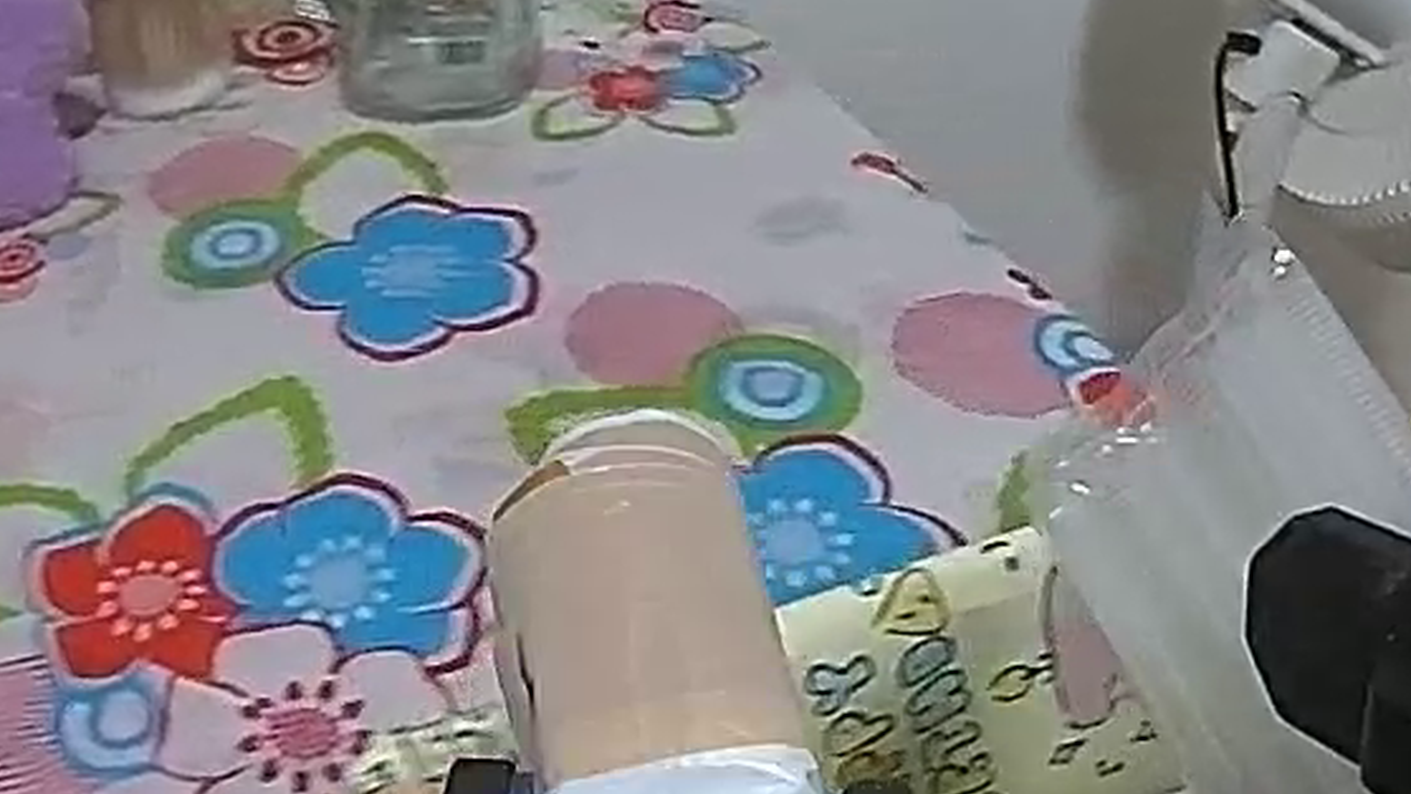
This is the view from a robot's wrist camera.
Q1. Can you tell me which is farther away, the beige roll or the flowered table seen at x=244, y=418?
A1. the flowered table

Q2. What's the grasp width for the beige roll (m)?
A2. 0.023 metres

